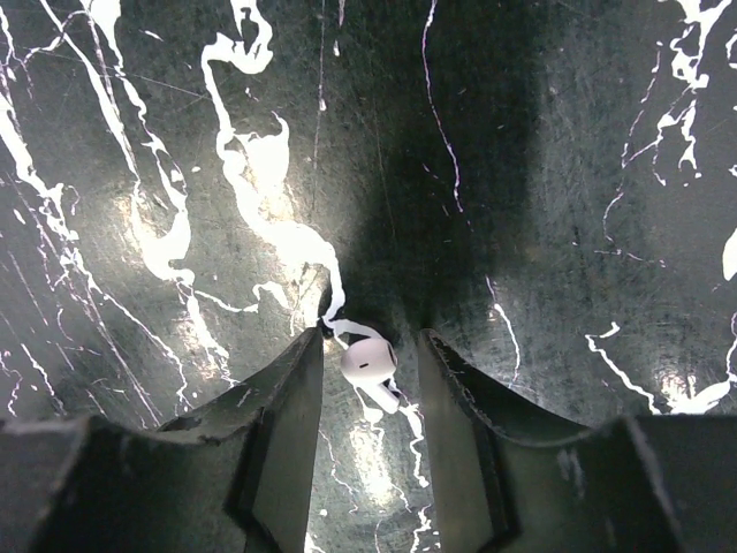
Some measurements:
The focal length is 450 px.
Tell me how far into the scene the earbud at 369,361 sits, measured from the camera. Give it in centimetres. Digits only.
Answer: 14.8
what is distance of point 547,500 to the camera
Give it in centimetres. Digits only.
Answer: 4.6
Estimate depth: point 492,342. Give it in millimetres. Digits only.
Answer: 150
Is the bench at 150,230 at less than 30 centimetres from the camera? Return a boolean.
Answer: True
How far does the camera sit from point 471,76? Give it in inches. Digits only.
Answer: 4.6
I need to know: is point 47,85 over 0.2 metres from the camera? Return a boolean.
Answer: False
